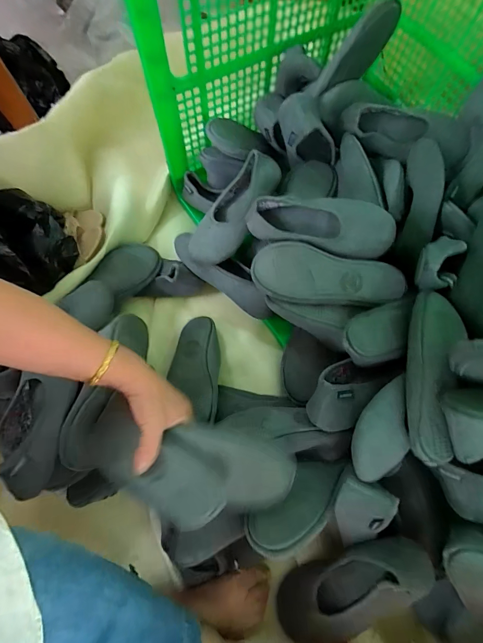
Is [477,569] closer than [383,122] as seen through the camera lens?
Yes

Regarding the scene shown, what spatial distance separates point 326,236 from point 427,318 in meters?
0.197

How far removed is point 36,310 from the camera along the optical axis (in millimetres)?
330

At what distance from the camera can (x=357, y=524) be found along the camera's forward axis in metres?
0.412

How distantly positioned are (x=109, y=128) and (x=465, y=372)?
0.815 meters

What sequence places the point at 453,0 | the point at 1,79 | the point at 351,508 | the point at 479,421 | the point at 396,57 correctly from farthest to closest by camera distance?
the point at 396,57 > the point at 453,0 > the point at 1,79 > the point at 351,508 > the point at 479,421

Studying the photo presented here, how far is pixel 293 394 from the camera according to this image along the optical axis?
1.939 ft

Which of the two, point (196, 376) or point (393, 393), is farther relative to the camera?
point (196, 376)

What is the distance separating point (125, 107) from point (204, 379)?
65.8cm

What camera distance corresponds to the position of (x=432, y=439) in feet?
1.296

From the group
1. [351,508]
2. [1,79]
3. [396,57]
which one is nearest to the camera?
[351,508]

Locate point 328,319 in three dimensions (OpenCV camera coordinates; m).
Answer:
(0.139, -0.004, 0.506)

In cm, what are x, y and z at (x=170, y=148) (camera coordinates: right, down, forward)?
(-14.8, -35.9, 66.1)

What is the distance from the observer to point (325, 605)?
1.481 feet

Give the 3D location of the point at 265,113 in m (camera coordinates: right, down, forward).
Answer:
(0.045, -0.398, 0.608)

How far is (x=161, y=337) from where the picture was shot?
2.184ft

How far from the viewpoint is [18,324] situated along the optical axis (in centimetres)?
31.3

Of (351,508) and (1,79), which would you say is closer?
(351,508)

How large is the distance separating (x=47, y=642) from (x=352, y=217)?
60.7 cm

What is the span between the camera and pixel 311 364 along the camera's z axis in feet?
1.931

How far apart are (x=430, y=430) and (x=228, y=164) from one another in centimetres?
58.2

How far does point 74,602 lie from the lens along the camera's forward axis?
28.7 centimetres

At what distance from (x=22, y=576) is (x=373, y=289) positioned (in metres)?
0.520
